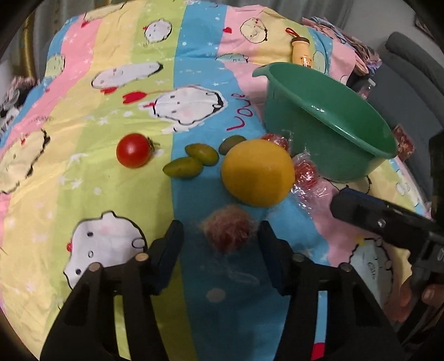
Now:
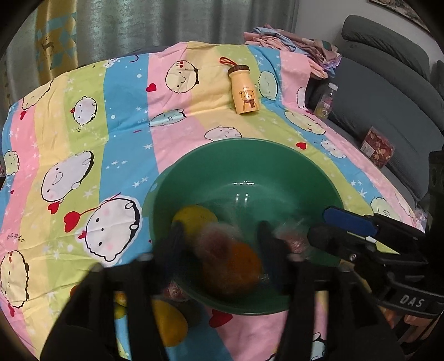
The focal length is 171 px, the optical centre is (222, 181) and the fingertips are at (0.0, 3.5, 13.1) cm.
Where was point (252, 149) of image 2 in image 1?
[321, 82]
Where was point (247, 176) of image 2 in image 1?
[313, 102]
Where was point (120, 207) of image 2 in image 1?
[200, 93]
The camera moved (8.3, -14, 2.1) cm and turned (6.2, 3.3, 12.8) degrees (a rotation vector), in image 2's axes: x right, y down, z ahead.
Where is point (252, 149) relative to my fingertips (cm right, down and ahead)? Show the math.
Match in image 1: (321, 82)
Lens distortion: too large to triangulate
Depth ~ 23.3 cm
Right of the camera = (x - centre x) * depth / focal length = (252 - 222) * 23.3 / 171 = 4.1 cm
Down from the camera = (y - centre y) * depth / focal length = (149 - 181) * 23.3 / 171 = -4.4 cm
Offset = (right, down, depth) - fingertips = (4.1, -4.4, 23.3) - (0.0, 3.5, 13.1) = (4.1, -7.9, 10.2) cm
If I closed now, would that point be between the fingertips? no
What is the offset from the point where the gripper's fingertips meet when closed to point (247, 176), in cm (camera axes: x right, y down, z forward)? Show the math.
Match in image 1: (313, 102)
Lens distortion: too large to triangulate
Depth ~ 25.7 cm
Right of the camera = (x - centre x) * depth / focal length = (247 - 222) * 25.7 / 171 = 3.8 cm
Down from the camera = (y - centre y) * depth / focal length = (176 - 181) * 25.7 / 171 = -0.8 cm
Offset = (right, down, depth) - fingertips = (3.8, -0.8, 25.7) - (0.0, 3.5, 13.1) = (3.8, -4.3, 12.6) cm
If I closed now, would that point be between the fingertips? no
